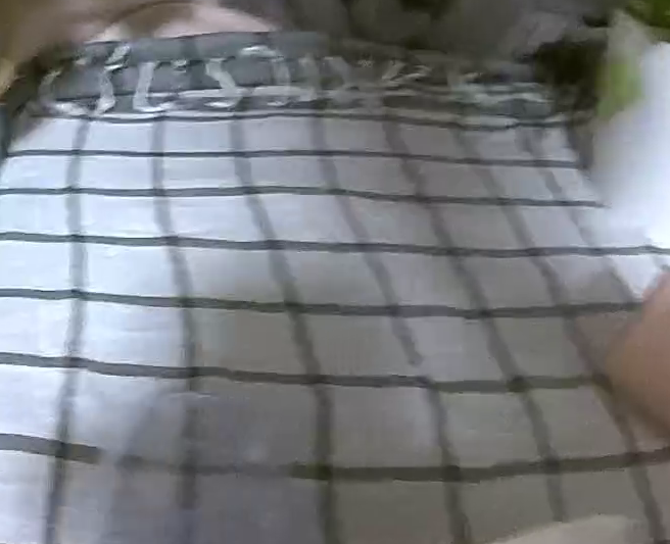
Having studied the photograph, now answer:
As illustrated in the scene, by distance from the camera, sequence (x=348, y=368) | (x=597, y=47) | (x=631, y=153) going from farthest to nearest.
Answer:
(x=597, y=47)
(x=631, y=153)
(x=348, y=368)

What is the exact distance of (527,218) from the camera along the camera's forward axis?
17.33 inches

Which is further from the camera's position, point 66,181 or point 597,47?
point 597,47

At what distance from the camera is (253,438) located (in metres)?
0.277

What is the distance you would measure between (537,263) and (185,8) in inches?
13.82

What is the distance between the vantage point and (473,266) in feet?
1.282

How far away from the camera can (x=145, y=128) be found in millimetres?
471

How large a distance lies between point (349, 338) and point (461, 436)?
0.257 ft

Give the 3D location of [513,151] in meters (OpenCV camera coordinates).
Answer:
(0.154, -0.103, 0.512)

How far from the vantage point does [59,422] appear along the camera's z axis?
0.870ft

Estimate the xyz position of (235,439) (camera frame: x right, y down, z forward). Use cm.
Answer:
(-4.4, 7.5, 27.4)

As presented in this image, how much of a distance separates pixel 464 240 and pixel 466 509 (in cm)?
19.0

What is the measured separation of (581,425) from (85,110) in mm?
425

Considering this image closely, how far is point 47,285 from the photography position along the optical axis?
333mm

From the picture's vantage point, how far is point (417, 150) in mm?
486

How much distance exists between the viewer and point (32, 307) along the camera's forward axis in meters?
0.317

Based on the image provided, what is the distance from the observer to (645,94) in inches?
15.59

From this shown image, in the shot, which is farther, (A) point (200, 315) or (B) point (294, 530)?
(A) point (200, 315)

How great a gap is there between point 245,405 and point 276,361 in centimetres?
3.2

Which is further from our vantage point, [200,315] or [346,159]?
[346,159]

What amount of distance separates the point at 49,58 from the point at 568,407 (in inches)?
17.85

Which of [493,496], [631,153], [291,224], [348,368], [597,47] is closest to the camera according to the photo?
[493,496]

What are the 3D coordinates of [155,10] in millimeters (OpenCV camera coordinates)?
(-138, -230, 495)
